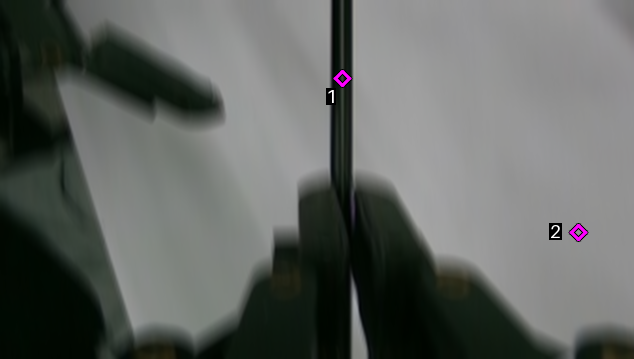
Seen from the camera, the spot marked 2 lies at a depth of 18.9 centimeters.
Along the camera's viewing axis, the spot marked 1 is 9.2 centimeters out.
